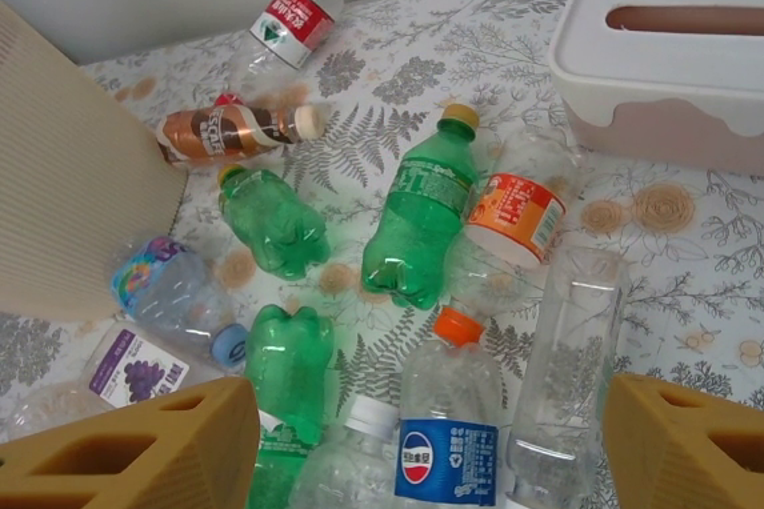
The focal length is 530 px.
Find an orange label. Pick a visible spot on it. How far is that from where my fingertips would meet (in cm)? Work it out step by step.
Where the fingertips would meet: pixel (431, 402), depth ≈ 9.4 cm
Orange label: pixel (516, 208), depth ≈ 33.6 cm
Ahead = object depth − fingertip depth = 33.6 − 9.4 = 24.2 cm
Right of the fingertips ≈ 5.6 cm
Down from the fingertips ≈ -3.6 cm
Total distance = √(ahead² + right² + down²) = √(24.2² + 5.6² + (-3.6)²) = 25.1 cm
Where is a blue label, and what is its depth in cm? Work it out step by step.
Location: (448, 457)
Edge pixels: (399, 457), (494, 466)
Span in the image = √((494 − 399)² + (466 − 457)²) = 95 px
Actual span ≈ 5.4 cm
Depth = focal length × actual span / span in the image = 530 × 5.4 / 95 = 30.1 cm
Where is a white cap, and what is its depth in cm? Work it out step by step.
Location: (371, 417)
Edge pixels: (367, 434), (378, 401)
Span in the image = √((378 − 367)² + (434 − 401)²) = 35 px
Actual span ≈ 2.0 cm
Depth = focal length × actual span / span in the image = 530 × 2.0 / 35 = 30.3 cm
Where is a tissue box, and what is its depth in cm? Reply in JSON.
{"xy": [703, 52], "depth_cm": 30.7}
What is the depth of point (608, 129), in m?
0.360
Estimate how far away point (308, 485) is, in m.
0.327
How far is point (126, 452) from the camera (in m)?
0.071
